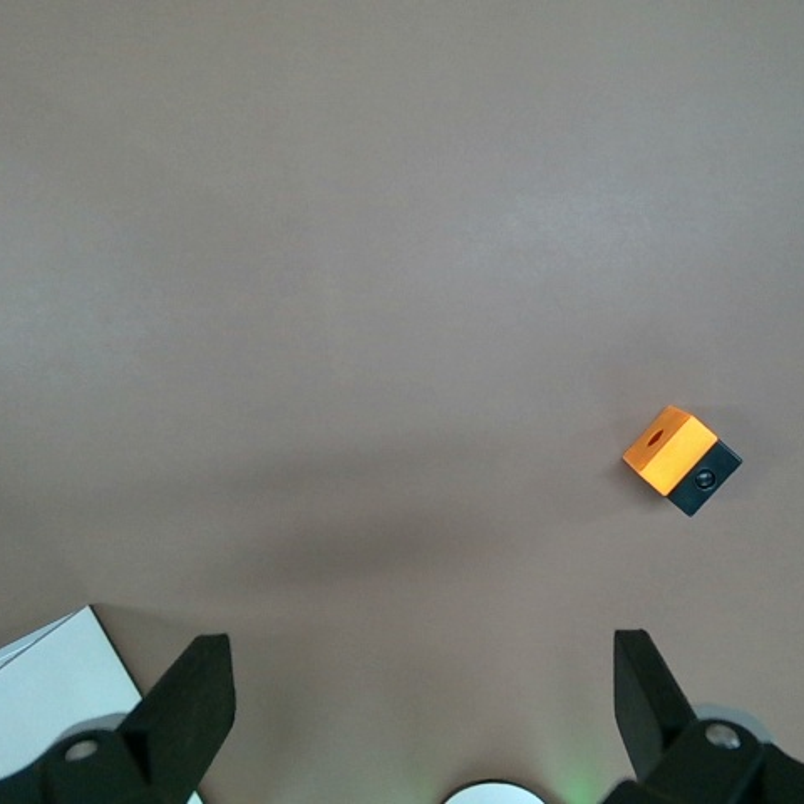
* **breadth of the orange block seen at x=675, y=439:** 0.070 m
